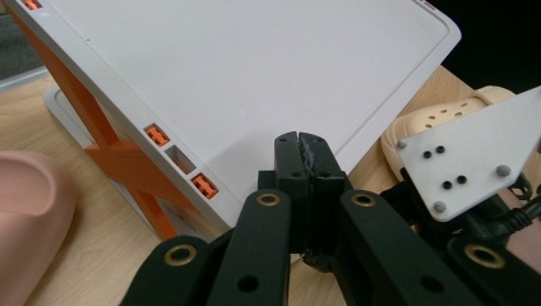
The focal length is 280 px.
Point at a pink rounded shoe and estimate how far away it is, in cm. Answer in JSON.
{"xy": [26, 216], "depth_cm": 18.2}
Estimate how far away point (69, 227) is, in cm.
22.8
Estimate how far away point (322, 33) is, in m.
0.169
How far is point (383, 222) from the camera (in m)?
0.064
